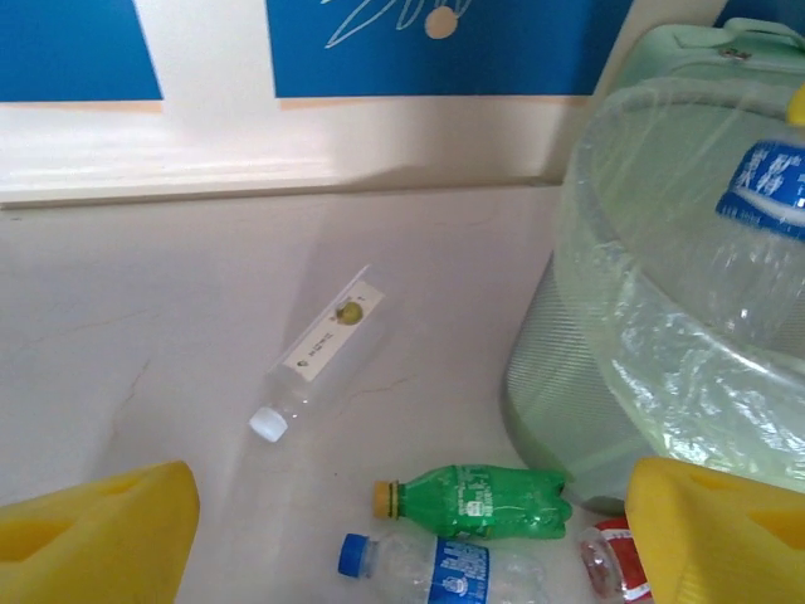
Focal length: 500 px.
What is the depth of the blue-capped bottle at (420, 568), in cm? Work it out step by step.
Real size ~ 15.4 cm
Opposite edges: (338, 568), (540, 568)
Size in the image = 540 - 338 = 202 px
Depth = focal length * real size / size in the image = 500 * 15.4 / 202 = 38.1 cm
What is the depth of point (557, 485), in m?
0.41
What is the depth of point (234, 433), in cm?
46.2
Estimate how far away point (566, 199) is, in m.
0.30
